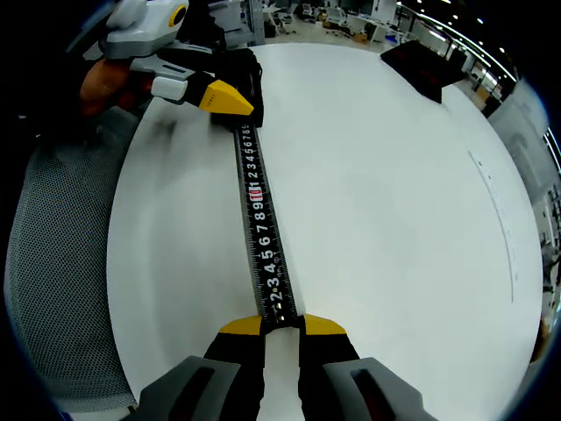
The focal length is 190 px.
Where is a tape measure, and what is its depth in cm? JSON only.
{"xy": [267, 262], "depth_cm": 11.7}
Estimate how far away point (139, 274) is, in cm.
13.6
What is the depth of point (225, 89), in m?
0.131
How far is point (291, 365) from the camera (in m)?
0.111
